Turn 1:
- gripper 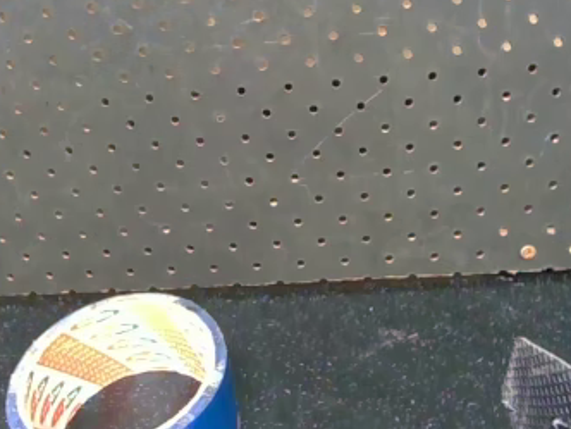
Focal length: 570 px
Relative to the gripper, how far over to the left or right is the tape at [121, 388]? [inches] Left by 2.6 in
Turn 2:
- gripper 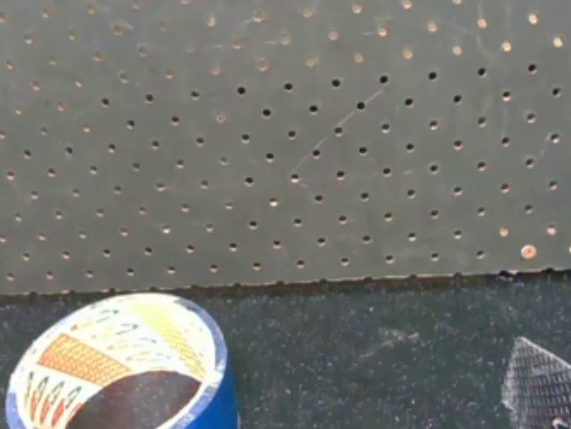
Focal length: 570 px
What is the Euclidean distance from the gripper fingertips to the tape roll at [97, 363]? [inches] 8.1 in
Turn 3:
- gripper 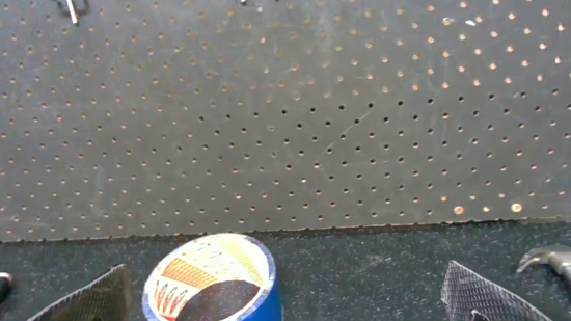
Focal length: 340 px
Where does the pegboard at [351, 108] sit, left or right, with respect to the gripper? Right
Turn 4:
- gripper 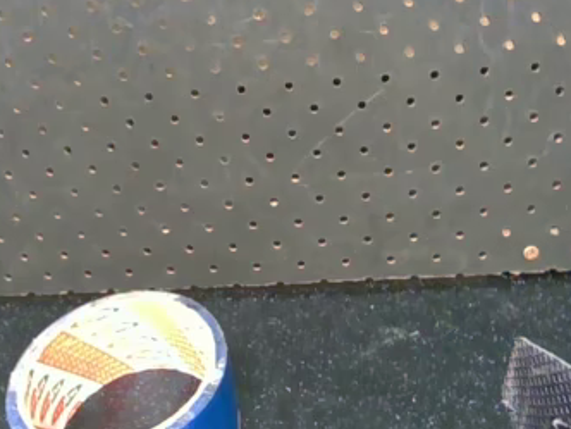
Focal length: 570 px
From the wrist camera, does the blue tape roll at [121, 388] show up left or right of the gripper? Left
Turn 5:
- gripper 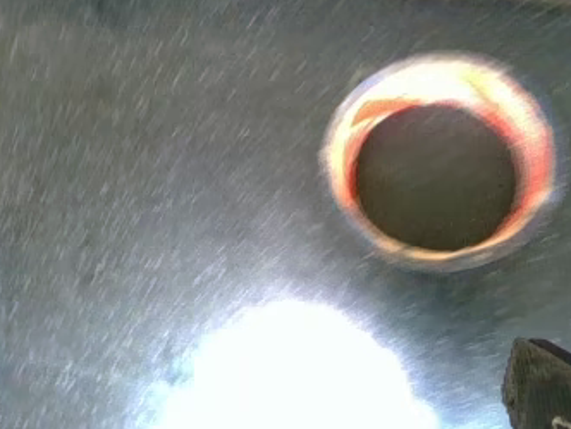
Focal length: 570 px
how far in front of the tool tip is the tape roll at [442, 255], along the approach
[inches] 5.4 in
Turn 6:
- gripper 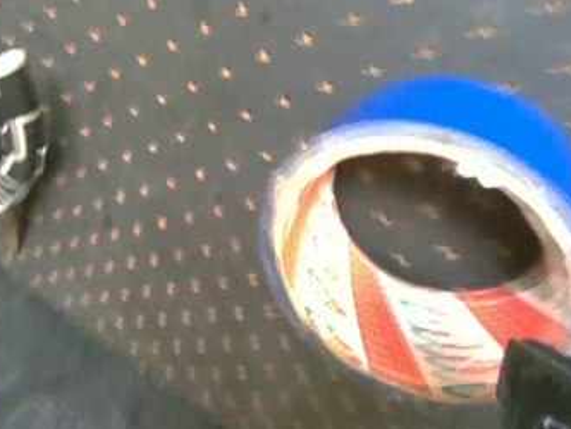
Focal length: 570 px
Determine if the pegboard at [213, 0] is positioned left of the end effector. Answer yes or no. Yes
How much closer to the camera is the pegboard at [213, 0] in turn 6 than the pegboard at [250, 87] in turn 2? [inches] 4.3 in
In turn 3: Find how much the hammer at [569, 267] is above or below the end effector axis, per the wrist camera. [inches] Down by 4.6 in
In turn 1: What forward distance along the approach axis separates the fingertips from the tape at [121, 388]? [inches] 5.0 in
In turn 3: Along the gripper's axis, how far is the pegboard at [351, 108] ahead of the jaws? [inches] 8.5 in
